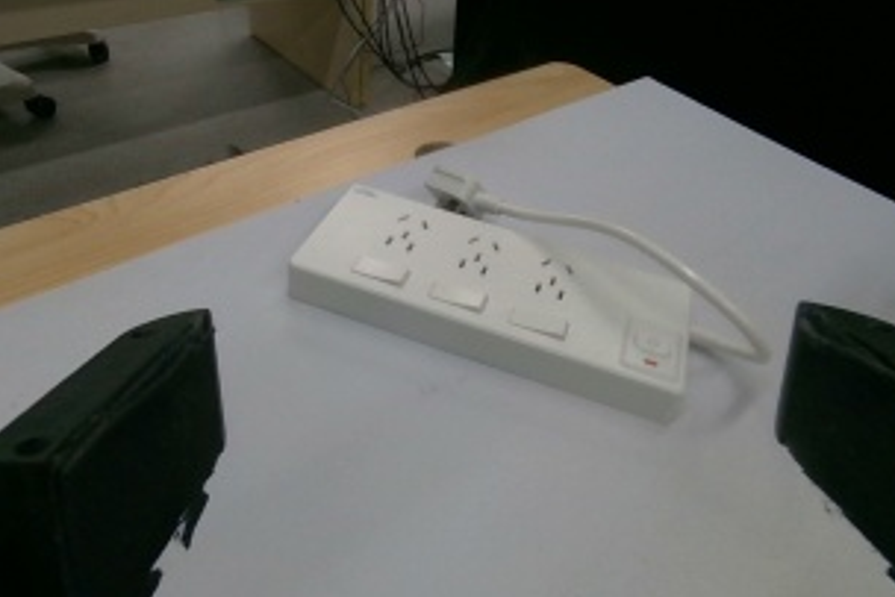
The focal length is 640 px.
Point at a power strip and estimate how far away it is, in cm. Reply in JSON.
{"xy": [560, 319], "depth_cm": 33.0}
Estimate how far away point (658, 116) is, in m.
0.57
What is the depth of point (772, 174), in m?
0.52
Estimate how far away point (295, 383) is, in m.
0.32
